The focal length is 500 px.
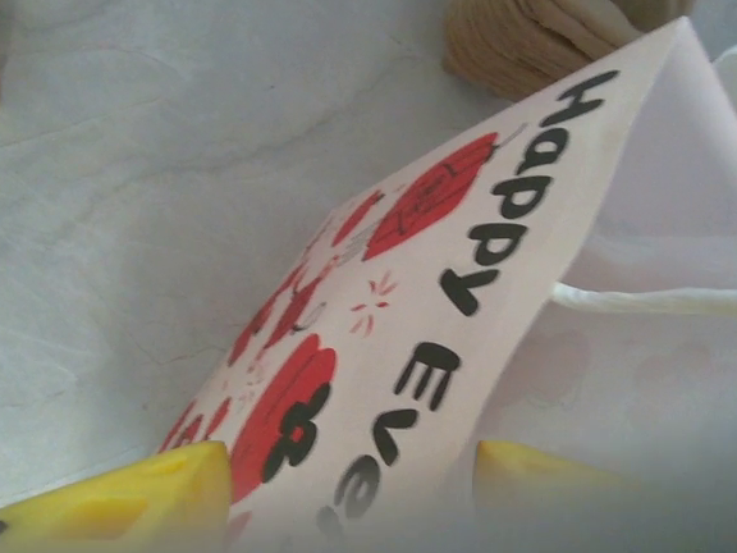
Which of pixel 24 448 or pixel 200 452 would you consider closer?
pixel 200 452

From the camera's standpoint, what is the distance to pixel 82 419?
0.977 feet

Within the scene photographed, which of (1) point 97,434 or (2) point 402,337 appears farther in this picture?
(1) point 97,434

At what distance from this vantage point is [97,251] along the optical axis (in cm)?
30.4

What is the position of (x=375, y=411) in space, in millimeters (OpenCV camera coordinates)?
(1, 26, 98)

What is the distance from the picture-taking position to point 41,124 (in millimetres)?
296

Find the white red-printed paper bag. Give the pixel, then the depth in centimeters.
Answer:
[457,251], 11.6 centimeters

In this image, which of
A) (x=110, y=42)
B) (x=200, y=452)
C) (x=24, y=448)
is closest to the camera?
(x=200, y=452)

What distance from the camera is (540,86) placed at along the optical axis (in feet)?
1.091

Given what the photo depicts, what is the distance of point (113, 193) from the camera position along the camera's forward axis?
30.8cm

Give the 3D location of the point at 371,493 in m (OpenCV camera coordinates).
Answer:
(0.000, 0.036, 0.084)

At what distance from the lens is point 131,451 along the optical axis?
306 mm

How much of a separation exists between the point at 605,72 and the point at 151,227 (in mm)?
277

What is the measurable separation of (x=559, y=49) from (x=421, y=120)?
0.115m

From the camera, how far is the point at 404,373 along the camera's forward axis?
0.099 meters

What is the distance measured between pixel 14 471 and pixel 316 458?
0.279 m

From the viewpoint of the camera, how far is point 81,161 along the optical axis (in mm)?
303

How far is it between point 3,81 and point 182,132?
0.347ft
